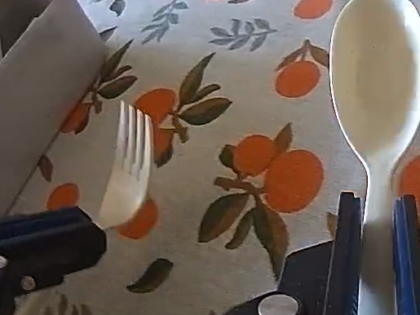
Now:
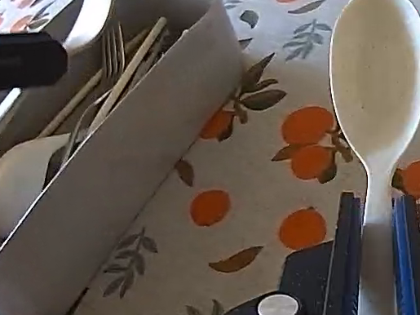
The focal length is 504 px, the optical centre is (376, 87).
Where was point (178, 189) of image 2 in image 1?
[40, 187]
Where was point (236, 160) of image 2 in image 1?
[92, 151]
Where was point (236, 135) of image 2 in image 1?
[91, 126]
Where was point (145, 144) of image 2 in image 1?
[1, 143]
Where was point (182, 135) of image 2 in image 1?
[42, 132]
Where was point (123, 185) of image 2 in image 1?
out of view
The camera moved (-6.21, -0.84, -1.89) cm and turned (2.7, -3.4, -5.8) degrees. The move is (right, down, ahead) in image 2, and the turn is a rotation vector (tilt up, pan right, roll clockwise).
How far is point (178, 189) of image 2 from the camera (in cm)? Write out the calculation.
Match in image 1: (40, 187)
Lens distortion: too large to triangulate
Depth by eye ≈ 23.3 cm
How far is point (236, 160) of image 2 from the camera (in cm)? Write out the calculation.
Match in image 1: (92, 151)
Lens distortion: too large to triangulate
Depth by eye ≈ 24.2 cm
